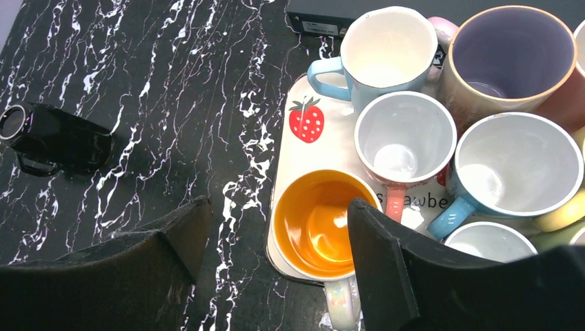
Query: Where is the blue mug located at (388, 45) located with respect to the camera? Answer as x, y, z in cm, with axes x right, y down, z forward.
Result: (8.4, -10.9, 26.3)
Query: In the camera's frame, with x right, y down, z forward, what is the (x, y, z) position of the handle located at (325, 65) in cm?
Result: (3.2, -9.9, 28.6)
